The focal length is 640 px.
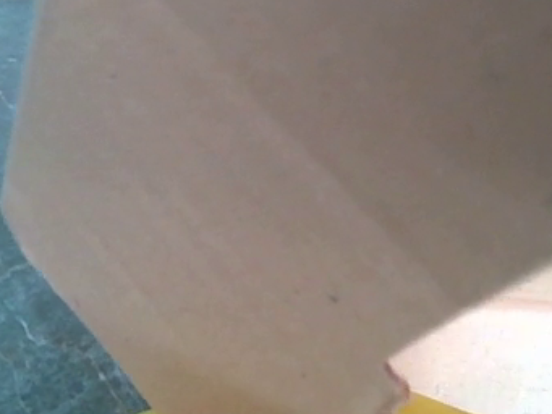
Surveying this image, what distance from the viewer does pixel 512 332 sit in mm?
118

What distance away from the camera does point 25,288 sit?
10.8cm

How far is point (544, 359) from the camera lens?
120 millimetres

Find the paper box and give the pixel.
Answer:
(318,102)

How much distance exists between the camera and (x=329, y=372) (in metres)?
0.07

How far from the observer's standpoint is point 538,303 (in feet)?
0.40

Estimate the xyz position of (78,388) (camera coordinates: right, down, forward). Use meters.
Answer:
(-0.032, 0.030, 0.106)

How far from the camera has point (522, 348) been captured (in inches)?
4.68

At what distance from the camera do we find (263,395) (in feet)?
0.23

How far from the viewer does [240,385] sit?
0.07 m

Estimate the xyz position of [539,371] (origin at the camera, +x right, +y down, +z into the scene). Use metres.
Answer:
(0.050, 0.031, 0.120)
